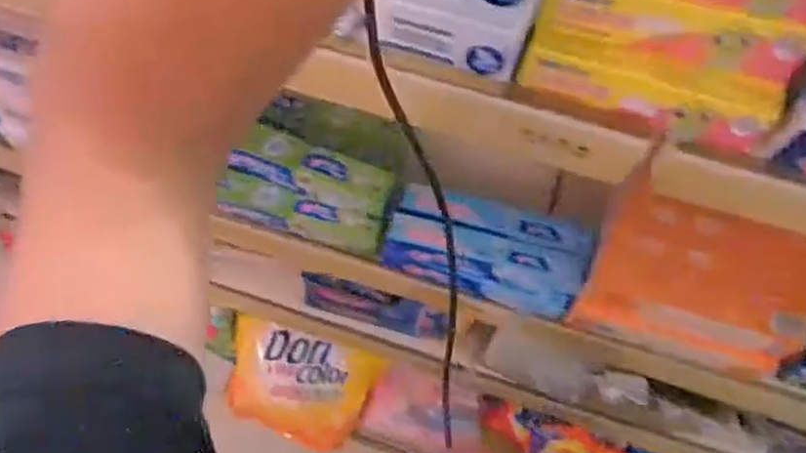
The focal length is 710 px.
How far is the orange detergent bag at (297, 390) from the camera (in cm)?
137.0
